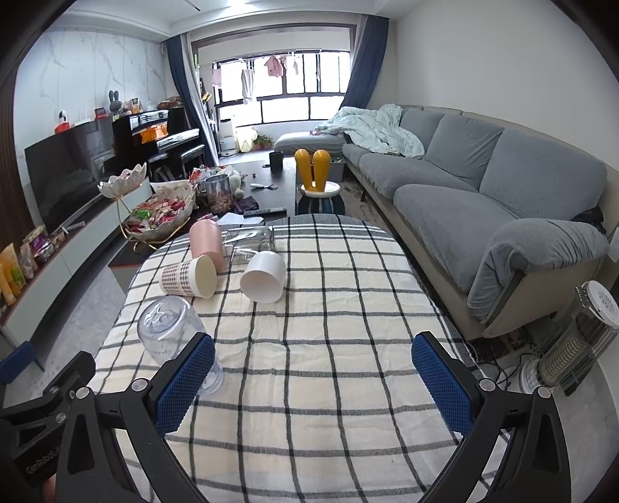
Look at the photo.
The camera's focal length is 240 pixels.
Quick check: how far is the grey sofa at (484, 201) from pixel (352, 133)?
155.8 cm.
Give the depth of the grey sofa at (484, 201) relative to the camera.
94.9 cm.
Who's farther from the camera here, pixel (195, 127) or pixel (475, 291)?
Pixel (195, 127).
Estimate the camera's range to pixel (428, 239).
82.3 cm.
Is pixel (273, 388) at a shallower depth than pixel (352, 133)? Answer yes or no.
Yes.
Is pixel (281, 438) or pixel (435, 293) the nearer one?
Pixel (281, 438).
